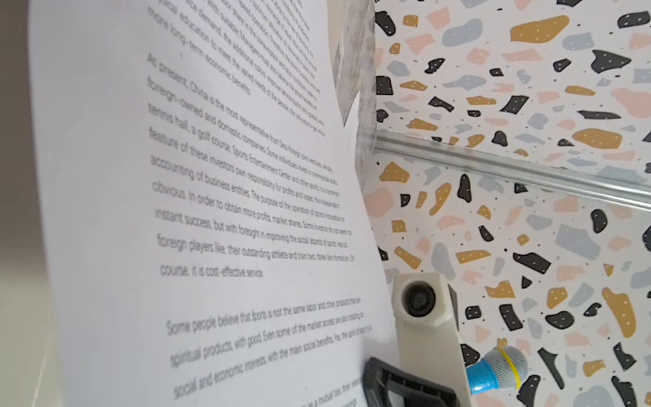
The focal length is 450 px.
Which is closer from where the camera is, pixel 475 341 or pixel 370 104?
pixel 370 104

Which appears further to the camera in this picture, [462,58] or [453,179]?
[453,179]

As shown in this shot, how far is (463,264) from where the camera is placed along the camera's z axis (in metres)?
0.837

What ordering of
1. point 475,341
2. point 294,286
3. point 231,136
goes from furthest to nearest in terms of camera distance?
point 475,341 > point 294,286 > point 231,136

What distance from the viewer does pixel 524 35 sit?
56.0cm

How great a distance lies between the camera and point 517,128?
29.36 inches

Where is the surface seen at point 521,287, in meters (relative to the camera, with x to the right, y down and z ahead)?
(0.328, 0.134, 0.823)

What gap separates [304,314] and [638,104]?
0.633 meters

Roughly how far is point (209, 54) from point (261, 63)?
0.035 metres

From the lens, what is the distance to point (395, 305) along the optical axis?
0.304 m

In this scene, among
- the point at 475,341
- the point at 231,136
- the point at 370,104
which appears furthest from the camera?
the point at 475,341

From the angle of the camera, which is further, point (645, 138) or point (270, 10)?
point (645, 138)

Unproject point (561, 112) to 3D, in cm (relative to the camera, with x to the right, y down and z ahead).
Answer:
(32.5, -12.0, 67.9)

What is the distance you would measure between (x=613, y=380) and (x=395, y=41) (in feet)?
2.019

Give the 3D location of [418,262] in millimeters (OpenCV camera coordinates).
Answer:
(161, 99, 842)

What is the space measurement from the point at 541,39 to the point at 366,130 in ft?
0.838

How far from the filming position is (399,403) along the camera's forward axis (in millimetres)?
236

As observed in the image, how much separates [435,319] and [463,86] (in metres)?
0.468

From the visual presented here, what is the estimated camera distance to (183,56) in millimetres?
108

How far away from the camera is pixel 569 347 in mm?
802

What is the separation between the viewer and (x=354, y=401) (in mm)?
190

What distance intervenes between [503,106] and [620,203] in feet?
0.977

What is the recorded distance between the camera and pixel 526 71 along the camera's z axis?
0.620m
